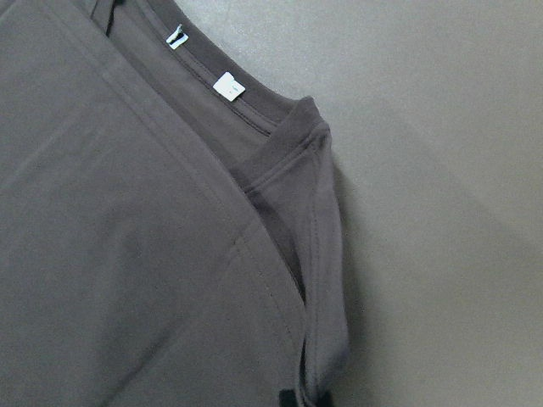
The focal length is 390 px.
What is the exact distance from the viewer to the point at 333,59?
0.241m

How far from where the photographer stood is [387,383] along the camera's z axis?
0.670 ft

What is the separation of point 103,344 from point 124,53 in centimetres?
19.0

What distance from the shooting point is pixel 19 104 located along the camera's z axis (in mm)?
276

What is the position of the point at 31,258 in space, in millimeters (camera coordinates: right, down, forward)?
(-158, 37, 257)

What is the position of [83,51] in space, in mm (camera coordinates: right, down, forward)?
(-132, -106, 274)

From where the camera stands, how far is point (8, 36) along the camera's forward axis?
288mm

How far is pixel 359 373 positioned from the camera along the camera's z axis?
208 millimetres

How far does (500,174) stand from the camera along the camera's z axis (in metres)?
0.212

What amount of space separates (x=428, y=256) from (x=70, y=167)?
0.229 metres

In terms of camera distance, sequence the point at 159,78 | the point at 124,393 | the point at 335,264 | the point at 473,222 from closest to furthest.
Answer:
the point at 335,264 < the point at 473,222 < the point at 124,393 < the point at 159,78

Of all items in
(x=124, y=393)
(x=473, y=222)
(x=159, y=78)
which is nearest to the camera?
(x=473, y=222)

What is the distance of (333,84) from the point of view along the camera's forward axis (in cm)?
23.8

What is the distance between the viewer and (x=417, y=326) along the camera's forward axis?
207 mm

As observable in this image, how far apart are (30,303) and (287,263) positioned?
17.1 centimetres

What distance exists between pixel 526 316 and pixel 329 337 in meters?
0.108

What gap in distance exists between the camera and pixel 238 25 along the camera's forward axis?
25.7 centimetres

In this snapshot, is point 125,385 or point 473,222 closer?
point 473,222

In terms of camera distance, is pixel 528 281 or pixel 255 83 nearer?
pixel 528 281

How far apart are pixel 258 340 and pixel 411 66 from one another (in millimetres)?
181

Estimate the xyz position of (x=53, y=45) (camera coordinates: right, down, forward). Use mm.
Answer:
(-156, -112, 280)

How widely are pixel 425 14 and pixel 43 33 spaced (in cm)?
26.2

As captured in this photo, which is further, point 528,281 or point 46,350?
point 46,350
